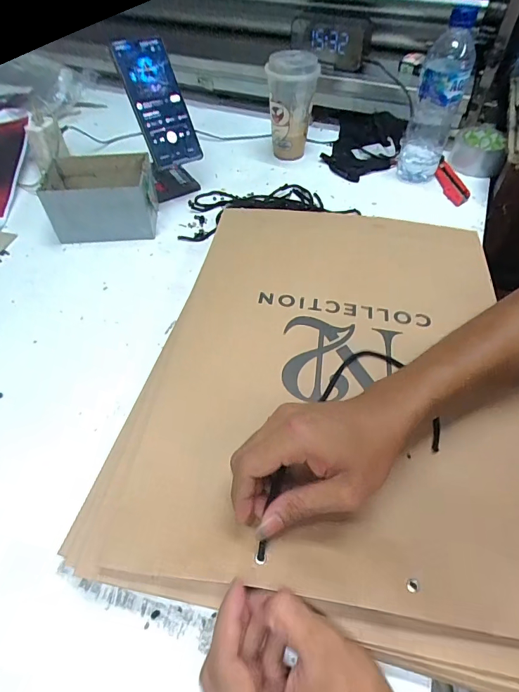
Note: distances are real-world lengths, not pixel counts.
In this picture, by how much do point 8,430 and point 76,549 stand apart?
16.7 cm

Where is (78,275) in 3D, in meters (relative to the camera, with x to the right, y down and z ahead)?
(-0.244, -0.095, 0.531)

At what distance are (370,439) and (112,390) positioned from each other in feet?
0.923

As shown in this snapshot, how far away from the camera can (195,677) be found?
0.905ft

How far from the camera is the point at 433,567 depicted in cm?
27.5

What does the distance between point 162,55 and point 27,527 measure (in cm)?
62.6

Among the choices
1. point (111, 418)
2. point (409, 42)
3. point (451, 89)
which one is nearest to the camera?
point (111, 418)

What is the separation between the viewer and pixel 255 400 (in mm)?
367

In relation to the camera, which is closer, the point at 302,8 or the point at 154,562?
the point at 154,562

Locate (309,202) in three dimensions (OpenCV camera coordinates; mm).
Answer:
(80, -230, 632)

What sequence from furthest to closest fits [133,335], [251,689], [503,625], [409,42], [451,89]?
[409,42]
[451,89]
[133,335]
[503,625]
[251,689]

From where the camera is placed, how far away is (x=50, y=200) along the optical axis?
0.527 metres

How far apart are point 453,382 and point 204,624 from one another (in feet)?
0.844

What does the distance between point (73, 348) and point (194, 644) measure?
319 mm

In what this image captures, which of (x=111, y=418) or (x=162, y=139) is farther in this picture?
(x=162, y=139)

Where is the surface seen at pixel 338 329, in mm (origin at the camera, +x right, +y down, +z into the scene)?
(81, -17, 405)

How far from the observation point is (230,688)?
20.2cm

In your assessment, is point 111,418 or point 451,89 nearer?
point 111,418

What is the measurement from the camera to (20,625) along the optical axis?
296 millimetres

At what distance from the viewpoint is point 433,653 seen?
10.01 inches

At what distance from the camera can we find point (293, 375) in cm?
37.6

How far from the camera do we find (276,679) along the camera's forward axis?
9.42 inches

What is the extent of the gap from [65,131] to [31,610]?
0.721 meters
